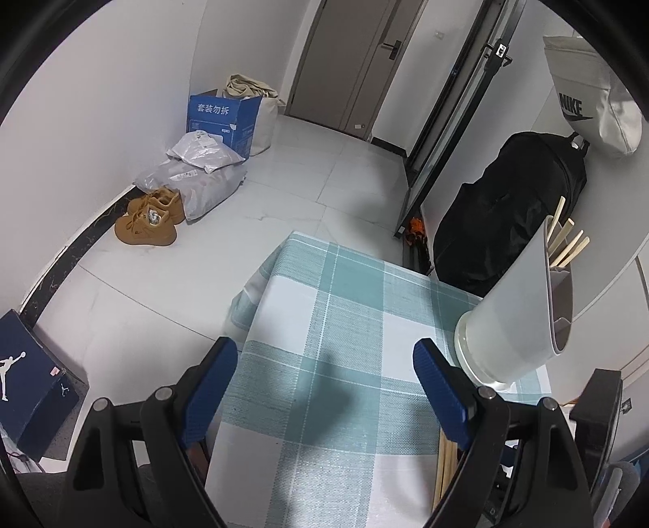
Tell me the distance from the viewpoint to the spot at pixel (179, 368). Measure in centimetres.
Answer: 50.9
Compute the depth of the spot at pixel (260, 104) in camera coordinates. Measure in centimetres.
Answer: 104.5
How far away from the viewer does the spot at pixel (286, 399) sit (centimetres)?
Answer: 17.1
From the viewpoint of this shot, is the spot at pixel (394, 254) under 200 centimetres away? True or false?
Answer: true
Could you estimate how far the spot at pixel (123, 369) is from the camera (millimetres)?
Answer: 441
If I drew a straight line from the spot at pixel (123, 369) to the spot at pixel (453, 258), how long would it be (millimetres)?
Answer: 859
